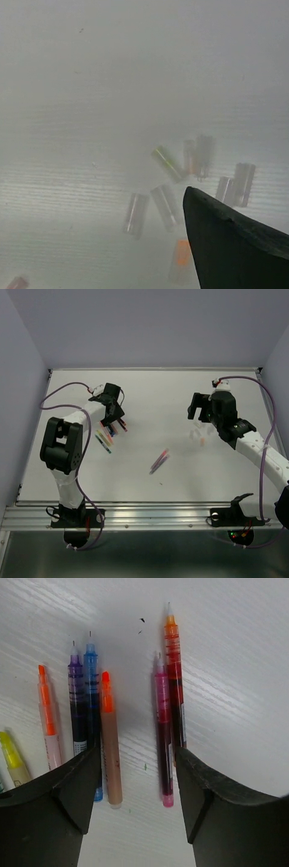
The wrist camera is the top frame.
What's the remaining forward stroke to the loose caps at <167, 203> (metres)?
Approximately 0.09 m

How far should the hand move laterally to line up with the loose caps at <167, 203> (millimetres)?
Right 71 mm

